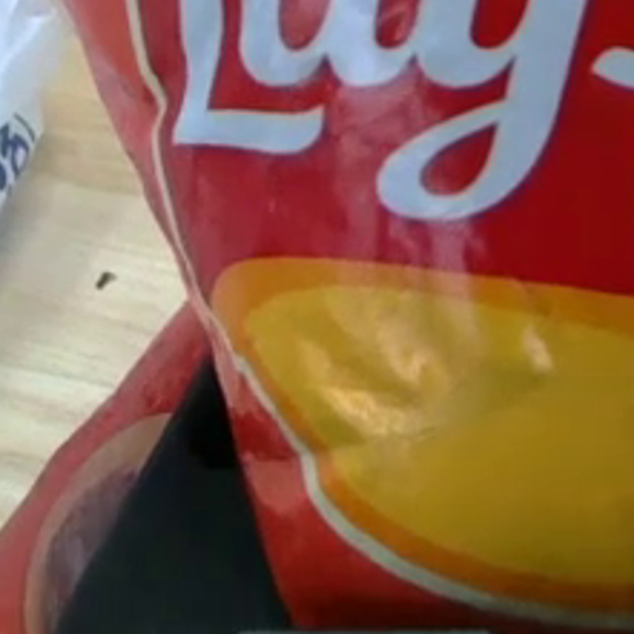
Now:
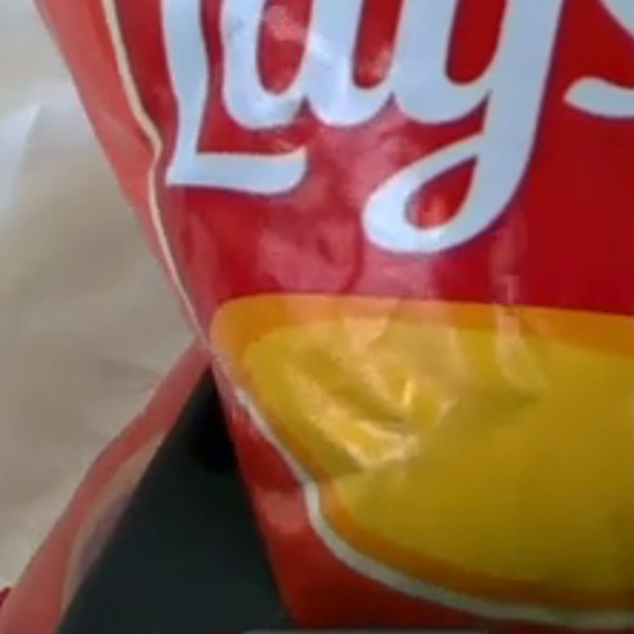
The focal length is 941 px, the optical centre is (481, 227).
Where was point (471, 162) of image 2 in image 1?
moved
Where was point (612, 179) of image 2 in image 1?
moved
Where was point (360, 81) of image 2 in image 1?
moved
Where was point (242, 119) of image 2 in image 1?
moved
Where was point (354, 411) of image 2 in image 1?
moved
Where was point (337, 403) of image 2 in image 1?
moved
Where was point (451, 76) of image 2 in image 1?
moved
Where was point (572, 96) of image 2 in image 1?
moved
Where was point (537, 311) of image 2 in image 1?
moved
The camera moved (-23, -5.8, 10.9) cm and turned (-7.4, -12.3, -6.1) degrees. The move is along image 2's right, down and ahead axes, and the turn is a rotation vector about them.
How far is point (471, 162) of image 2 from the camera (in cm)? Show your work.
In image 1: it moved, so can't triangulate
Depth ≈ 5.3 cm
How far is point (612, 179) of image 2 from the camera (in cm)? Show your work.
In image 1: it moved, so can't triangulate
Depth ≈ 5.3 cm
